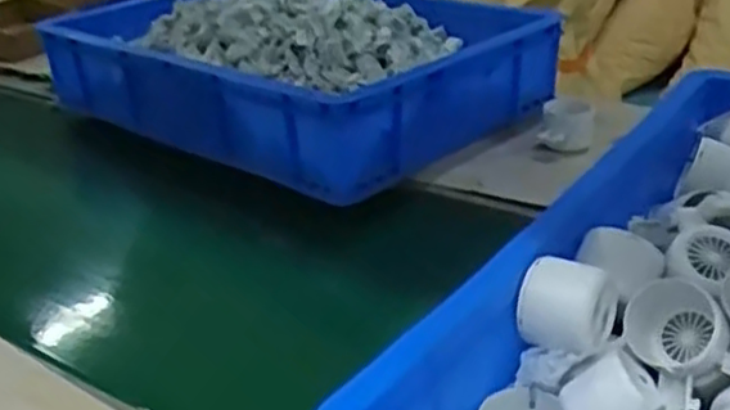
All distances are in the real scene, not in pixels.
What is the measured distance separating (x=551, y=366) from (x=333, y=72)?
22.10 inches

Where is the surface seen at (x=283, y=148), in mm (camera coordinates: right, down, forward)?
(-84, -58, 890)

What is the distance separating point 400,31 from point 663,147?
41.4 centimetres

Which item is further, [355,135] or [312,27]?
[312,27]

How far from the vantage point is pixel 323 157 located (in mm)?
871

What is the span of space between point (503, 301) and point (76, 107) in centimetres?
74.4

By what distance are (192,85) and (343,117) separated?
22.9 cm

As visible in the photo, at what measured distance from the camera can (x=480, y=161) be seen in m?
0.950

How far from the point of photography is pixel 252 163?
0.990 meters

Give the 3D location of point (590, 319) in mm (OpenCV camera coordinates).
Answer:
(139, 70, 534)

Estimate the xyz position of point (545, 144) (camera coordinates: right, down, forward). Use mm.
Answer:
(200, -67, 961)

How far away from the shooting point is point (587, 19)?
254.5 cm

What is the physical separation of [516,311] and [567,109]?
1.586 ft

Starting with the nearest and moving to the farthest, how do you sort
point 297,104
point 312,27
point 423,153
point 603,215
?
point 603,215
point 297,104
point 423,153
point 312,27

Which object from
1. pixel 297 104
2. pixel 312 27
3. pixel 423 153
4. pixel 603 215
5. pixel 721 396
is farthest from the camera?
pixel 312 27

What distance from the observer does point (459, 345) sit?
0.516m

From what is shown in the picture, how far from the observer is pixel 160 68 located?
98.8cm

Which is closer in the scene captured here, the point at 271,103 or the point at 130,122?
the point at 271,103

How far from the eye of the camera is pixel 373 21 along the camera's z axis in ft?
3.457

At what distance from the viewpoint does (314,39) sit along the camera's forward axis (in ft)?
3.324

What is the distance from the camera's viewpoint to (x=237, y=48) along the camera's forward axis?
3.168 ft

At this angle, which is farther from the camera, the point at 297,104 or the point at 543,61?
the point at 543,61

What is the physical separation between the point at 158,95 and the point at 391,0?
0.324m
